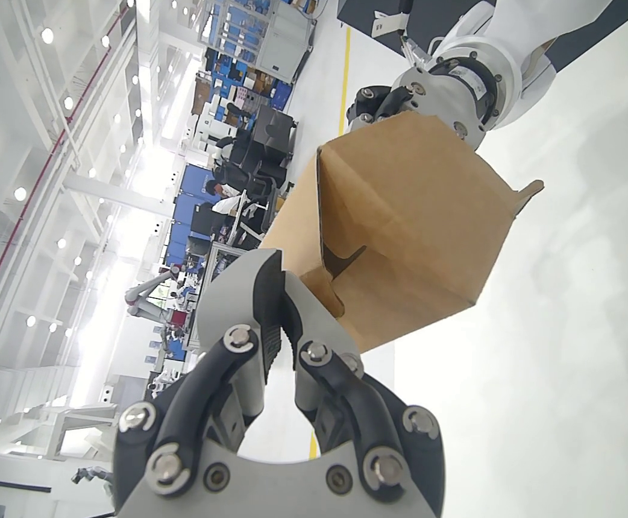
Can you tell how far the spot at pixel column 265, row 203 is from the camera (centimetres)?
343.3 centimetres
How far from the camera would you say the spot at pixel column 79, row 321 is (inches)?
283.4 inches
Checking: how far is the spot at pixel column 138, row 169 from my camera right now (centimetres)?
813.7 centimetres
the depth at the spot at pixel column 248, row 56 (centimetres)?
550.0 centimetres
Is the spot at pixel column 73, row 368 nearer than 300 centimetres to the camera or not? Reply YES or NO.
NO
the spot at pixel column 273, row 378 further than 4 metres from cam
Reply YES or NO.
NO
